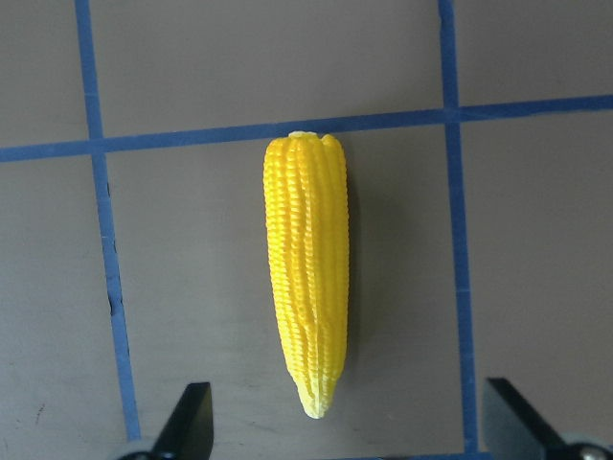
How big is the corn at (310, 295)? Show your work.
Actual span ≈ 18.3 cm
Opposite edges: (302, 132), (316, 418)
Span in pixels = √((316 - 302)² + (418 - 132)²) = 286 px
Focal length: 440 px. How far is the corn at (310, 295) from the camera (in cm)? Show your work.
Depth = focal length × actual span / span in pixels = 440 × 18.3 / 286 = 28.2 cm
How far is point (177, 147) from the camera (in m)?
0.301
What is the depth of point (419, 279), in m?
0.302
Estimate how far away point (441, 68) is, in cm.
28.7
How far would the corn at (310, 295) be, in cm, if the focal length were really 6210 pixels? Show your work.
Depth = focal length × actual span / span in pixels = 6210 × 18.3 / 286 = 397.4 cm
